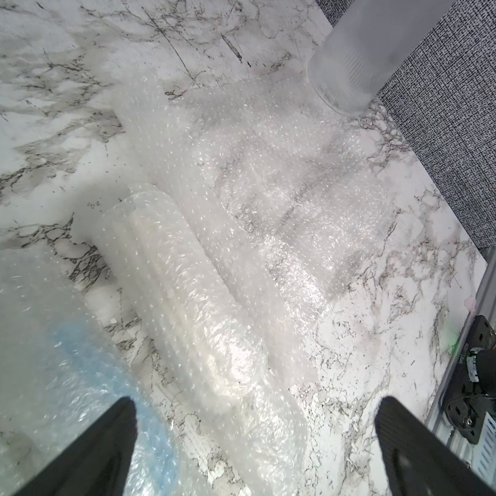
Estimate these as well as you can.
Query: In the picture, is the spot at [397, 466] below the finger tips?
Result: yes
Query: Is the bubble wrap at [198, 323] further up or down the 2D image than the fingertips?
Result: up
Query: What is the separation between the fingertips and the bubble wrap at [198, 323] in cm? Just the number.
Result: 11.2
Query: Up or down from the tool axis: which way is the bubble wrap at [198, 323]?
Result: down
